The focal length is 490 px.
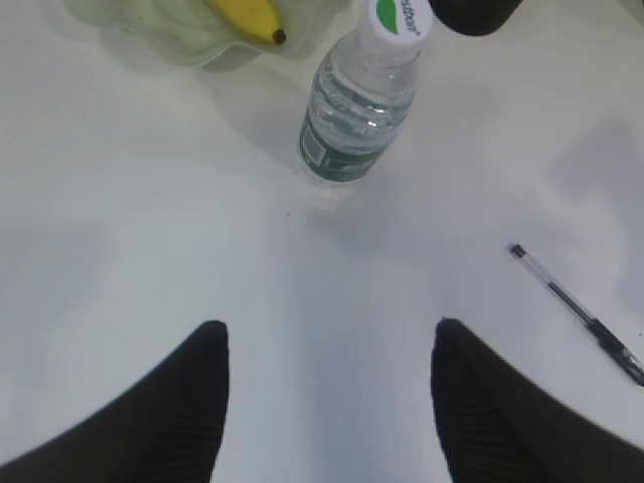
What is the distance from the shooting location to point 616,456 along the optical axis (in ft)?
0.219

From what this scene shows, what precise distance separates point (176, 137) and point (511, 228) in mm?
273

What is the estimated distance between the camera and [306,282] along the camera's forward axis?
14.25 inches

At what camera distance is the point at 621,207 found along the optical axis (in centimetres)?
42.5

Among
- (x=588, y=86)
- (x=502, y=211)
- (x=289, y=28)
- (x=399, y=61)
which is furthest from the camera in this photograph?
(x=588, y=86)

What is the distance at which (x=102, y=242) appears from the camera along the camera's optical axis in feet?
1.131

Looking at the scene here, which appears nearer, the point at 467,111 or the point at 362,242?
the point at 362,242

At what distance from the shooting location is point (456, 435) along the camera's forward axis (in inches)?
4.06

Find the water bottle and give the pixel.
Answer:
(361, 105)

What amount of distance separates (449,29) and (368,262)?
8.81 inches

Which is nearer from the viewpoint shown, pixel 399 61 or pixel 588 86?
pixel 399 61

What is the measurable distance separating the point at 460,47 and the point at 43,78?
336 mm

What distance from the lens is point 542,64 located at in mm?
446

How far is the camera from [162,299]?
0.342m

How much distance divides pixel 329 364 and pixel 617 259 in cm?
25.6

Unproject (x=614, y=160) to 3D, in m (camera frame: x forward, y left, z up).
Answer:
(0.435, -0.254, 0.056)

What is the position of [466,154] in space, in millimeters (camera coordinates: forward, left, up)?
(412, -120, 59)

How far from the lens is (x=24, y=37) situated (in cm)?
37.0
